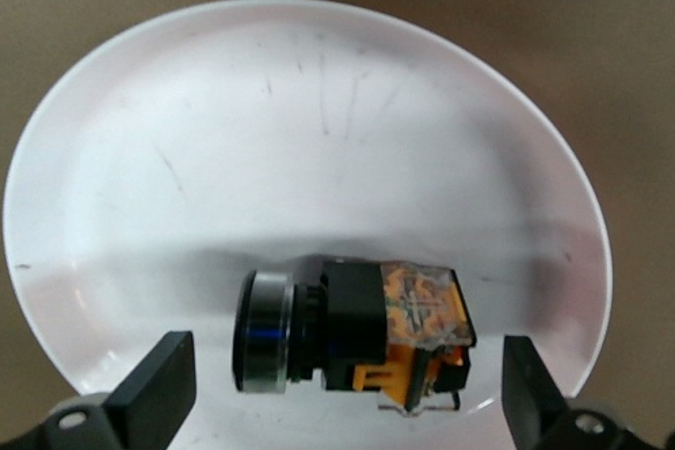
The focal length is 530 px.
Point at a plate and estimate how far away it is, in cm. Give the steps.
Position in the image: (241, 134)
Edges: (4, 239), (606, 239)
Span in the image = 606 - 4 = 602 px
Physical span ≈ 17.8 cm
Depth = focal length × physical span / span in the image = 530 × 17.8 / 602 = 15.7 cm
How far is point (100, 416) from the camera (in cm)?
10.8
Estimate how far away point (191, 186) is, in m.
0.167
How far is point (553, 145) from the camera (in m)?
0.141
